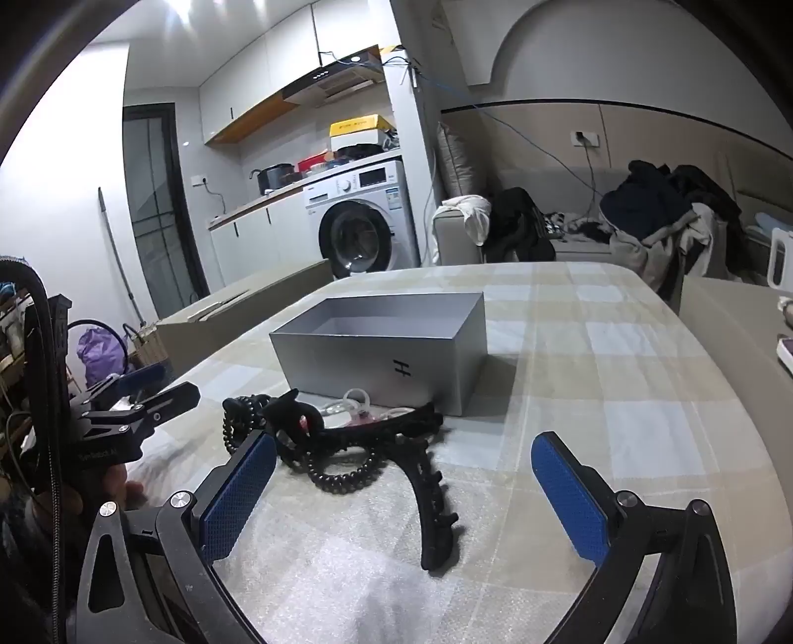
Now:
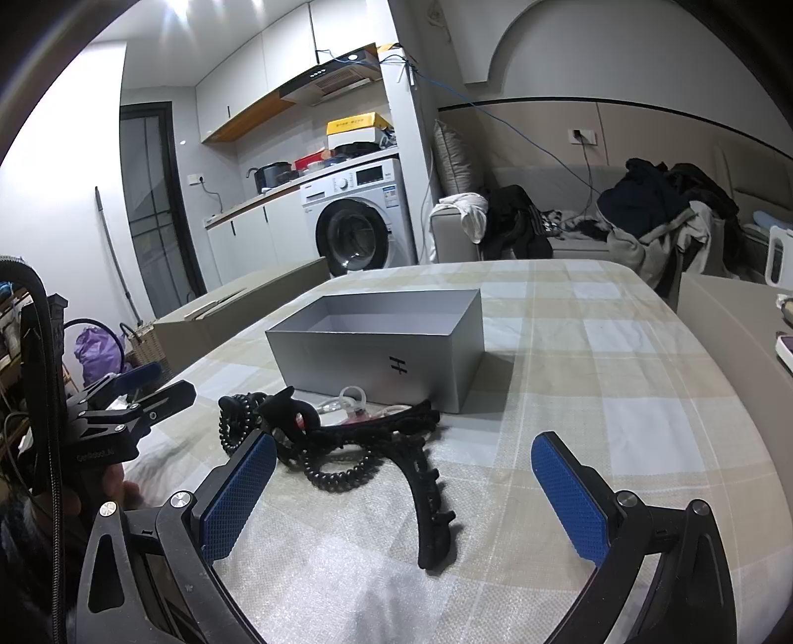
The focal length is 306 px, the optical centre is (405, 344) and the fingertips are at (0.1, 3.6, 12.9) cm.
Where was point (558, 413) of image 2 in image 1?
[560, 417]
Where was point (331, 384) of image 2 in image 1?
[335, 387]
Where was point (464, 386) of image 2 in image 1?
[467, 389]
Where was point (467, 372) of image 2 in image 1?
[470, 375]
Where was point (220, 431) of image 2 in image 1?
[224, 432]
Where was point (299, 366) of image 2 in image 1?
[303, 368]
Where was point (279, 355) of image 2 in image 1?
[283, 357]
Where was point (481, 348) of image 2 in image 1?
[484, 351]
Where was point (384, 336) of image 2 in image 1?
[388, 339]
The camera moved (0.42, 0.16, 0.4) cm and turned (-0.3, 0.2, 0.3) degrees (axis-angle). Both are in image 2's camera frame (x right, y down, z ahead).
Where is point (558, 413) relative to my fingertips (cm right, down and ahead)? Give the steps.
Match in image 1: (560, 417)
Lens distortion: too large to triangulate
Estimated depth ≈ 19.8 cm
Right of the camera ≈ 11.1 cm
Down from the camera ≈ 5.0 cm
From the fingertips = (right, down, depth) - fingertips = (11.1, 5.0, 19.8) - (0.1, 3.6, 12.9) = (11.0, 1.4, 6.9) cm
If I closed now, would that point be between the fingertips? no
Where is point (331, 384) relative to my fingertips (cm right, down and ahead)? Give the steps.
Match in image 1: (335, 387)
Lens distortion: small
Corrected for the turn = (335, 387) rotated by (0.3, -0.2, -0.3) degrees = (334, 386)
Disparity in x = 334 - 331 = 3 px, too small to triangulate
Estimated depth ≈ 26.4 cm
Right of the camera ≈ -6.5 cm
Down from the camera ≈ 3.6 cm
From the fingertips = (right, down, depth) - fingertips = (-6.5, 3.6, 26.4) - (0.1, 3.6, 12.9) = (-6.6, 0.0, 13.5) cm
If I closed now, would that point be between the fingertips? no
